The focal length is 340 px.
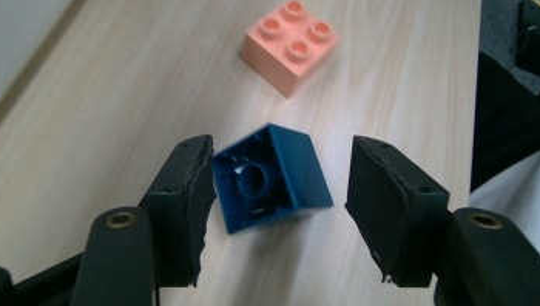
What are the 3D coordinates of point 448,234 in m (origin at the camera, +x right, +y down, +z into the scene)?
(0.035, 0.016, 0.068)

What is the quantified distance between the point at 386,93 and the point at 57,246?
160mm

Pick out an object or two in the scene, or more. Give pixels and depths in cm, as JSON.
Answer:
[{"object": "dark blue brick", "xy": [272, 183], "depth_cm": 11.8}, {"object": "salmon brick", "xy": [290, 47], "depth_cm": 14.2}]

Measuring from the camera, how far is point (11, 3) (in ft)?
0.375

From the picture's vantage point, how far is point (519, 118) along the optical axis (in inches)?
10.11

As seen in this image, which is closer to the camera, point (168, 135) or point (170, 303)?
point (170, 303)

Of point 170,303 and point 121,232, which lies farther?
point 170,303

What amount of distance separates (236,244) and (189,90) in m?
0.072

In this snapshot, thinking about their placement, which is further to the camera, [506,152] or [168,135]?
[506,152]

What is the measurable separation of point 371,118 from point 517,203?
4.76 inches

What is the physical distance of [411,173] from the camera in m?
0.077

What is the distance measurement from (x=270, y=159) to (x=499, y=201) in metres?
0.182

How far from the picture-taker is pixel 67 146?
13.3 centimetres

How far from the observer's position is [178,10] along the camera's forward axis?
0.168m

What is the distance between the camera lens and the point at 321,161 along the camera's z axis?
0.498ft

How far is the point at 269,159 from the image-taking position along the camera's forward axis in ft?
0.400

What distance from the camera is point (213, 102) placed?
6.01 inches

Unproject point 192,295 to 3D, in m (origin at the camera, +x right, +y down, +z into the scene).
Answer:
(-0.029, 0.052, 0.122)
